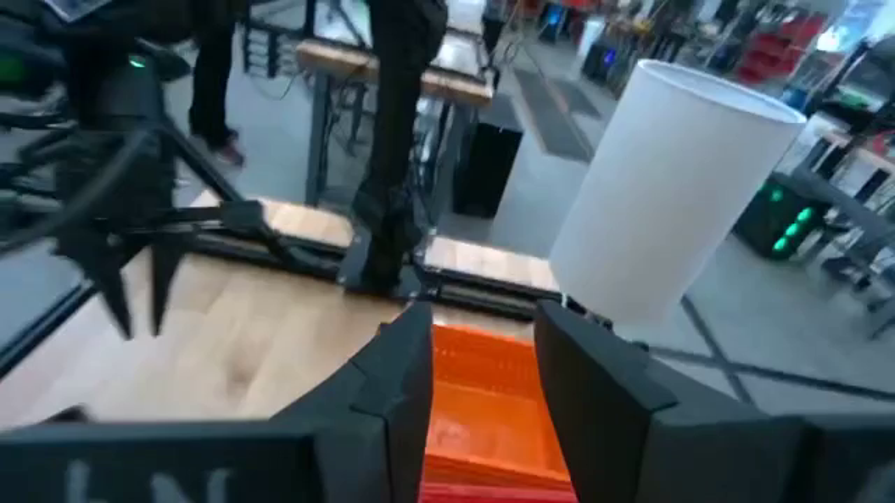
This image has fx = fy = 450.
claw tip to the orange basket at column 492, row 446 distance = 26.2cm.
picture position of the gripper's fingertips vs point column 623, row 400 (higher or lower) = Higher.
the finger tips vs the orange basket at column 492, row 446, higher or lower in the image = Higher.
